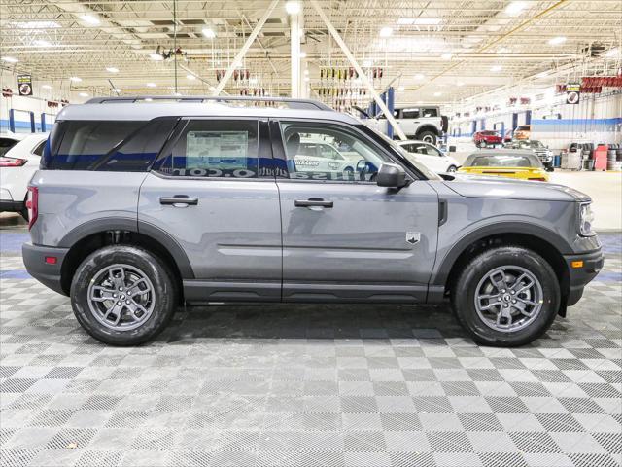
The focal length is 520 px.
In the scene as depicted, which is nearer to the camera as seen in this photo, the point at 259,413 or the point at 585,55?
the point at 259,413

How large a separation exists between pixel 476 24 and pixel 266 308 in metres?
20.3

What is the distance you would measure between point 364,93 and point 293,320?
23.5 m

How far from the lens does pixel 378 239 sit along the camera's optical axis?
12.1ft

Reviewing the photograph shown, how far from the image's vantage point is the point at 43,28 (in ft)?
70.9

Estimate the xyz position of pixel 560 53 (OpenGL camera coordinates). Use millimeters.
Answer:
(13262, 9591, -27469)

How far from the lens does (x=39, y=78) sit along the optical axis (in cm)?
3656

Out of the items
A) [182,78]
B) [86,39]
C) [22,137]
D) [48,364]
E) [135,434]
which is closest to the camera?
[135,434]

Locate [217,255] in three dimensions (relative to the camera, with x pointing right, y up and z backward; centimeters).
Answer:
(-68, -16, -374)

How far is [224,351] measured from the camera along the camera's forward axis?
3.75m

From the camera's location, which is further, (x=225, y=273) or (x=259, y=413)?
(x=225, y=273)

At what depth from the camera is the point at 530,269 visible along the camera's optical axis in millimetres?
3723

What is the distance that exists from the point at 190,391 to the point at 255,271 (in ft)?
3.23

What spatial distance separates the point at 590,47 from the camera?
2517 centimetres

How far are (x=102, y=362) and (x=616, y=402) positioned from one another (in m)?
3.26

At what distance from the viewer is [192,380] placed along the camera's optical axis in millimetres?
3264

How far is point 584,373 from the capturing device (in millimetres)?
3418

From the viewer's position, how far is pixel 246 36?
2281 centimetres

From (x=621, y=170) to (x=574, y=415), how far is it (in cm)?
3439

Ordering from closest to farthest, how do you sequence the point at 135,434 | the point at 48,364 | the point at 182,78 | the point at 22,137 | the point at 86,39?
the point at 135,434 < the point at 48,364 < the point at 22,137 < the point at 86,39 < the point at 182,78

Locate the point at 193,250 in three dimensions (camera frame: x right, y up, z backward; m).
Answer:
(-0.85, -0.12, -3.73)

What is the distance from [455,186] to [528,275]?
2.75 feet

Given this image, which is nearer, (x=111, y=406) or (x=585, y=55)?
(x=111, y=406)
